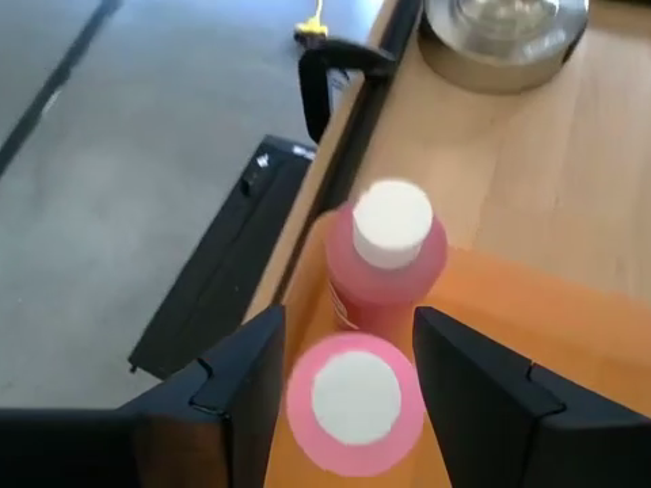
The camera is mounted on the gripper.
[INFO] camera-to-pink bottle @ [354, 401] distance: 13.2 centimeters.
[INFO] sensor-to-point at [514, 94] distance: 36.9 centimeters.
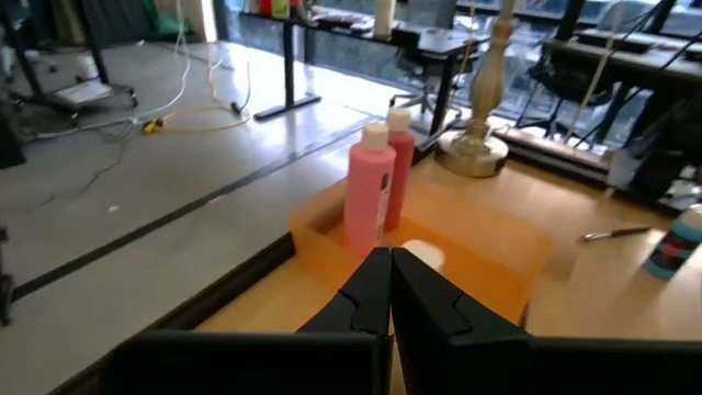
[INFO] camera-to-point at [90, 207] distance: 179.1 centimeters.
[INFO] sensor-to-point at [293, 119] distance: 292.2 centimeters.
